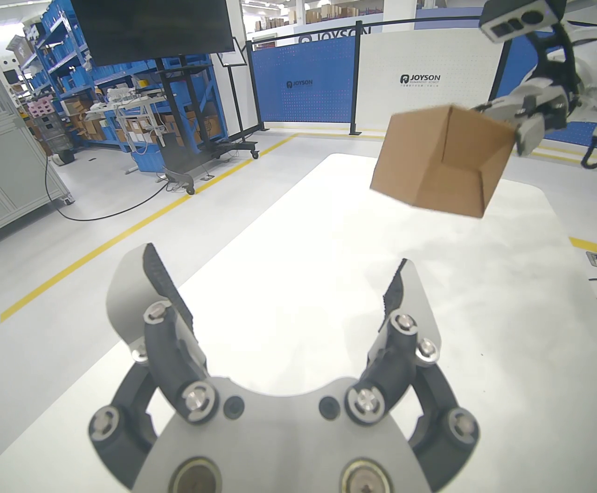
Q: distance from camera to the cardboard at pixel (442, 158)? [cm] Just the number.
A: 17.6
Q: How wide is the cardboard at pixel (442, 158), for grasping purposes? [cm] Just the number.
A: 10.9
